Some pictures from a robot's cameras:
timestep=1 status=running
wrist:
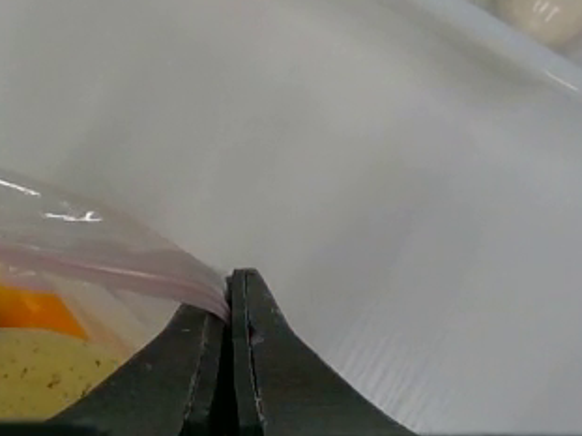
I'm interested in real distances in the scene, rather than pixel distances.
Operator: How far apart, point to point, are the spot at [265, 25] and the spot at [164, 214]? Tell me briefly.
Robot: Around 4.8 inches.
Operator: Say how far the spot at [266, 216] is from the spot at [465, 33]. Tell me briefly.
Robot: They're about 5.8 inches apart.
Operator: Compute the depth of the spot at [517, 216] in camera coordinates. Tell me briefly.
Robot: 16.6 inches or so.
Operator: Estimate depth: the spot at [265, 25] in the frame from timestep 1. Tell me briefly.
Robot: It's 16.4 inches away.
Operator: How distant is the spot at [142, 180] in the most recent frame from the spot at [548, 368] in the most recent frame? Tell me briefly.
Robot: 9.7 inches
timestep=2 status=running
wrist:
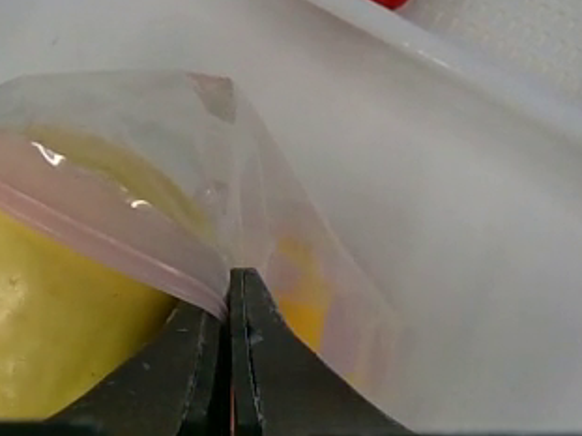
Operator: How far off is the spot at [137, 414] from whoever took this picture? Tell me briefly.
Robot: Depth: 3.1 inches.
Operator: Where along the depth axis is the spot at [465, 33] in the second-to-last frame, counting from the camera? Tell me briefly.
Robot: 12.8 inches or so.
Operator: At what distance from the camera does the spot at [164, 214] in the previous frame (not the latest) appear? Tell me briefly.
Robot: It's roughly 15.8 inches from the lens.
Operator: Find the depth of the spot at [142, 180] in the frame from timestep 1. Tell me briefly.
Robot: Close to 15.9 inches.
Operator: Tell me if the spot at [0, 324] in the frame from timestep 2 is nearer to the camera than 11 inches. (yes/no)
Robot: yes
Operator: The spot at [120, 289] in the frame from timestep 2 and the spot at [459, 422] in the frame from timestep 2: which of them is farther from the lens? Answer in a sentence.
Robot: The spot at [459, 422] in the frame from timestep 2 lies farther out.
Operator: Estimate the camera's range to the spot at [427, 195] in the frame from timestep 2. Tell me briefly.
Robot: 15.9 inches or so.
